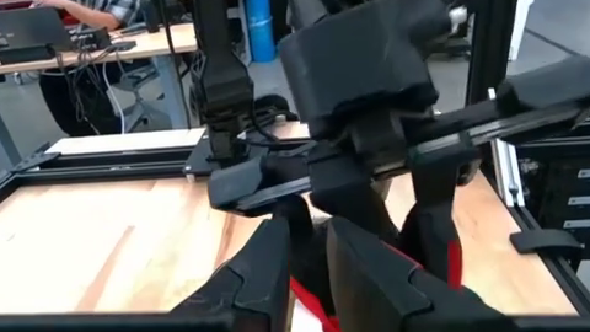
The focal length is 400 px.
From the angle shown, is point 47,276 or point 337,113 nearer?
point 337,113

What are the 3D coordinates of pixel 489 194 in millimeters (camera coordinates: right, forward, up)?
(244, 510, -36)

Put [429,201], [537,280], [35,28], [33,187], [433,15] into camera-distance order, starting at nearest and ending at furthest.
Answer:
[433,15] → [429,201] → [537,280] → [33,187] → [35,28]

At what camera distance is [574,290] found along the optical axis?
1.217 ft

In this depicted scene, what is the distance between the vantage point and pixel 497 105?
18.1cm

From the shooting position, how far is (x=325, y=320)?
0.174 metres

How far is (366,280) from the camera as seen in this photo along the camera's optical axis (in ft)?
0.237

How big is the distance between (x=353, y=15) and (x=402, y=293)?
4.05 inches

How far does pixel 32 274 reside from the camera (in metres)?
0.449

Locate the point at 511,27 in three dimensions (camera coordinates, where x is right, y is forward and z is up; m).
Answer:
(0.259, 0.489, 0.166)

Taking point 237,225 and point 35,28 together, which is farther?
point 35,28

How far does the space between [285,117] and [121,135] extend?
33.0 centimetres

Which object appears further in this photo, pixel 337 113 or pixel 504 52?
pixel 504 52

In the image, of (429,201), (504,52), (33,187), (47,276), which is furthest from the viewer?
(33,187)

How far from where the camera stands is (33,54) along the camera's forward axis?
6.247 feet

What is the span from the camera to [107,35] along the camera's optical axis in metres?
1.969

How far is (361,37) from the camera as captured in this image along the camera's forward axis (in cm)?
13.8

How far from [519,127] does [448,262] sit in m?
0.068

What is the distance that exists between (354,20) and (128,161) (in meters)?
0.613

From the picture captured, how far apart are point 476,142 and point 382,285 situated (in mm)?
141

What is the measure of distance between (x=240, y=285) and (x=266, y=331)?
0.010m

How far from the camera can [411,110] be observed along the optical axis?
172 mm

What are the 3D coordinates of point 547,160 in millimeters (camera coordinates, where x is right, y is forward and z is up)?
(352, 570, 8)
